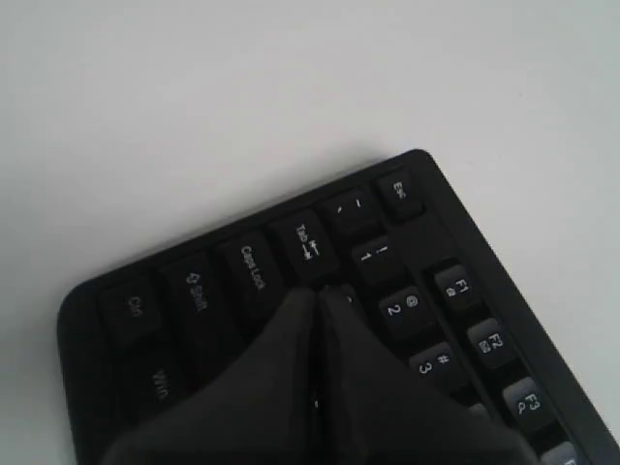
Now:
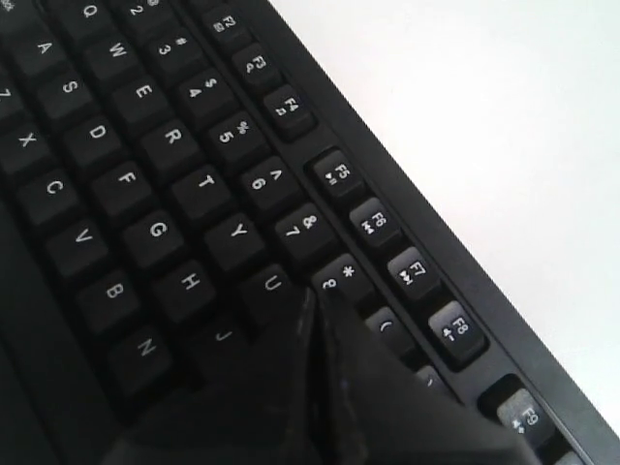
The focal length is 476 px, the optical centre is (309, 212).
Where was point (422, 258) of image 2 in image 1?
moved
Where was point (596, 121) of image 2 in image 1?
out of view
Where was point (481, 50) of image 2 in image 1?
out of view
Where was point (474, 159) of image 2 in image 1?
out of view
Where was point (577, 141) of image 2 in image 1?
out of view
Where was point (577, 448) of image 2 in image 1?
out of view
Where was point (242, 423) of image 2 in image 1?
on the gripper
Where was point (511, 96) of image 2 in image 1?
out of view
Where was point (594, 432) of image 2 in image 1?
out of view
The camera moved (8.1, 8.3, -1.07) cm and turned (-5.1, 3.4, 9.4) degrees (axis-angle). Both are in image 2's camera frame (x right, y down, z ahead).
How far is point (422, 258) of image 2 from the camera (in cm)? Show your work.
Match in image 1: it moved, so can't triangulate
Depth by eye ≈ 14.2 cm
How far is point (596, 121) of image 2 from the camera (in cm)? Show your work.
Match in image 1: out of view, so can't triangulate
Depth by eye ≈ 18.9 cm
